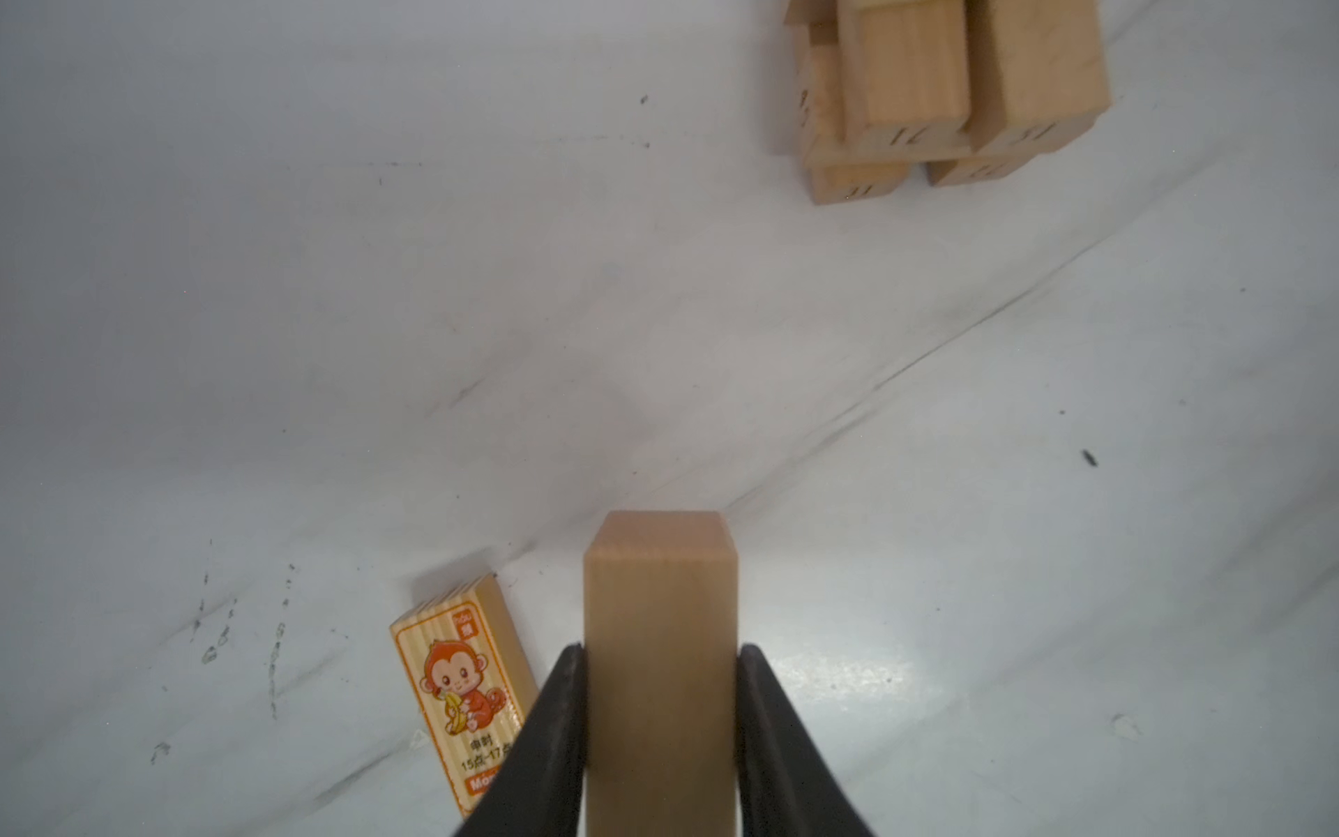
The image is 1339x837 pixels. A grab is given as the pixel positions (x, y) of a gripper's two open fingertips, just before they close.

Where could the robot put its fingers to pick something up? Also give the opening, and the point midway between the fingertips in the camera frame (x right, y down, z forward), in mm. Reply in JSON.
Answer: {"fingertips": [[408, 707], [554, 642]], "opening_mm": 52, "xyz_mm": [-59, 81, 151]}

